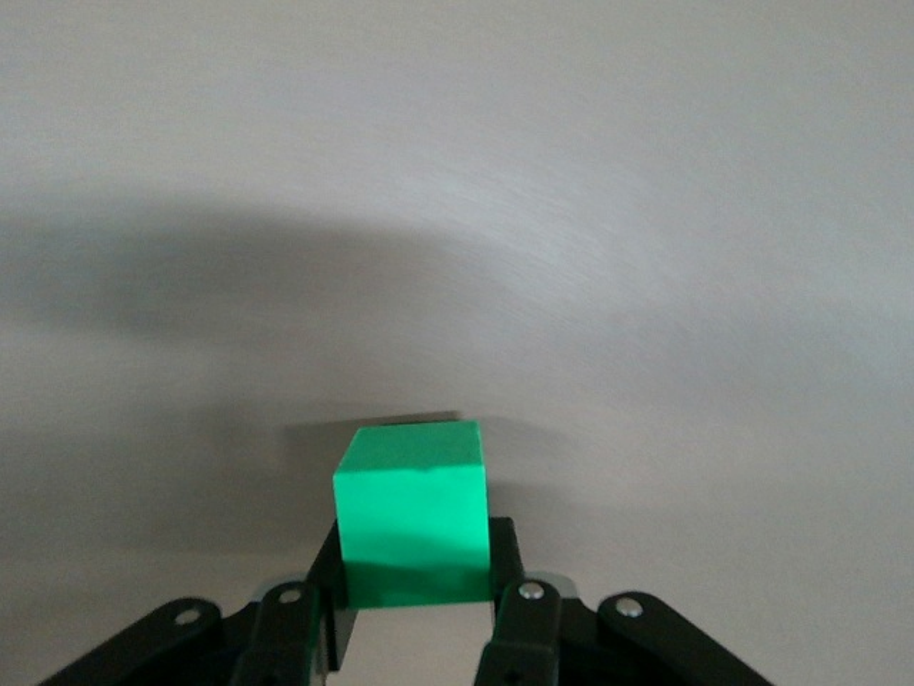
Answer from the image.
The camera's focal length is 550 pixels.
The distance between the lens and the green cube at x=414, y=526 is 0.13m.
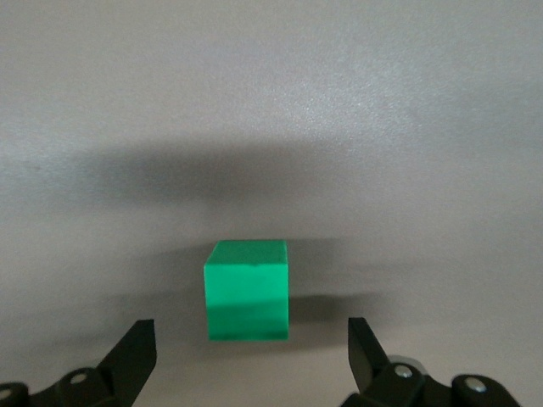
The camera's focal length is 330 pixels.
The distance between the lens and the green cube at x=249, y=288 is 0.14m.
